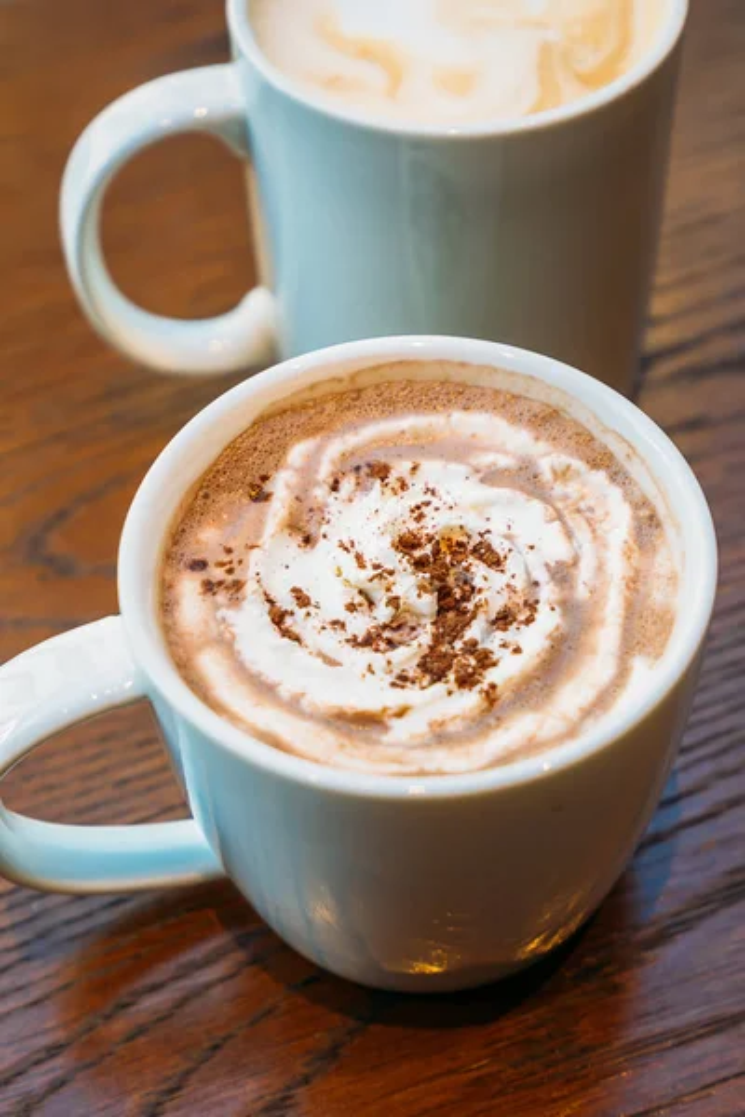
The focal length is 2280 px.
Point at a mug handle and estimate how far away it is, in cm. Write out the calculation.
Pixel: (82, 224)
Endpoints: (146, 86), (172, 369)
Size in the image = sqrt((172 - 146)**2 + (369 - 86)**2) = 284 px
True size ~ 5.7 cm
Distance = focal length * true size / size in the image = 2280 * 5.7 / 284 = 45.8 cm
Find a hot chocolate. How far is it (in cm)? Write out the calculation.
Pixel: (419, 572)
Endpoints: (162, 587), (673, 565)
Size in the image = sqrt((673 - 162)**2 + (587 - 565)**2) = 511 px
True size ~ 8.3 cm
Distance = focal length * true size / size in the image = 2280 * 8.3 / 511 = 37.0 cm
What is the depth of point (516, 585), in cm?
36.8
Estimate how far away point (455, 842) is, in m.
0.34
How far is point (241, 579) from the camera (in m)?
0.37
